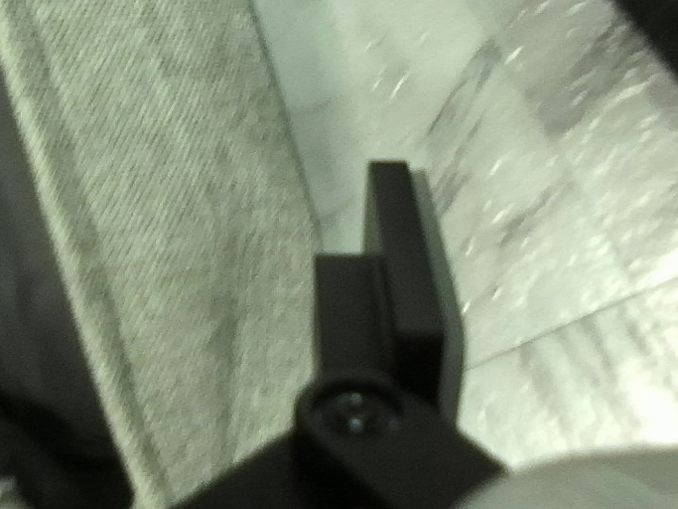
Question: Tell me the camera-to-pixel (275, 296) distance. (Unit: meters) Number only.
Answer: 0.384

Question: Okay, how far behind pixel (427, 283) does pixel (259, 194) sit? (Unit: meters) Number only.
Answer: 0.247

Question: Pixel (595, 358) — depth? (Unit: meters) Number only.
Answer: 0.360

